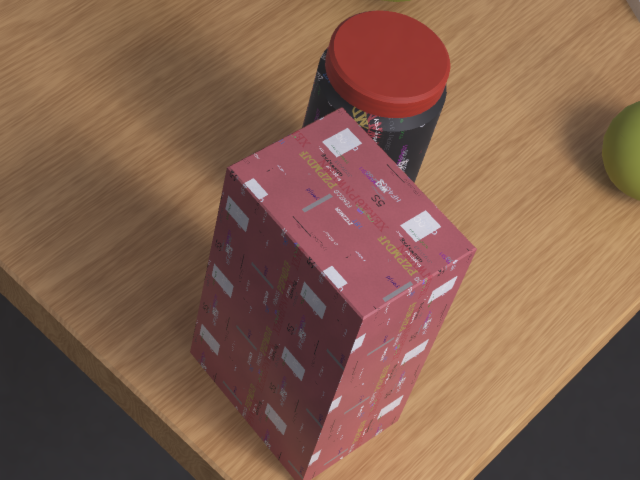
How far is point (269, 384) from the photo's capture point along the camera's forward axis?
700 millimetres

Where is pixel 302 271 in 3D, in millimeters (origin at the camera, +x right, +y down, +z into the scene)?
(-8, 14, 621)

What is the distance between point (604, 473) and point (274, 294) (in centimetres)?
94.8

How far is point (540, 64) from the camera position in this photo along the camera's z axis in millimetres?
929

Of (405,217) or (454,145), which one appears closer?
(405,217)

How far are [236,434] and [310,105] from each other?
17.2 centimetres

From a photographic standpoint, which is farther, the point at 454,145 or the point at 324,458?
the point at 454,145

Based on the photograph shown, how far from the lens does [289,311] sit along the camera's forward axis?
2.126 feet

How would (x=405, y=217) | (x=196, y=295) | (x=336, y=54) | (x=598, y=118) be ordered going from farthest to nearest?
(x=598, y=118), (x=196, y=295), (x=336, y=54), (x=405, y=217)

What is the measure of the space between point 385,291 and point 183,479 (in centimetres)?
86.5

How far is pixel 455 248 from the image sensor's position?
62.8 centimetres

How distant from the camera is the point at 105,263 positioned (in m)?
0.784

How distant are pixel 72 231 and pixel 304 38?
0.209 m

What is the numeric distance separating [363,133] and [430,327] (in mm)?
96

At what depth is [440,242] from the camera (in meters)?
0.628

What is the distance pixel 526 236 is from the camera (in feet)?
2.775

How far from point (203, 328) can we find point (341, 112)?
14.3 cm

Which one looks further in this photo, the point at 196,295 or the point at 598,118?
the point at 598,118

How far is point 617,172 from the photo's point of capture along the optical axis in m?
0.851

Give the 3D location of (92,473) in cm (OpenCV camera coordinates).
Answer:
(-22.3, 22.9, 141.6)

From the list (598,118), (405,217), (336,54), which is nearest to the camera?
(405,217)

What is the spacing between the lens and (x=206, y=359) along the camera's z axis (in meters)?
0.747

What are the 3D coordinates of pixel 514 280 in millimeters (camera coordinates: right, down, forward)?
(111, 23, 826)
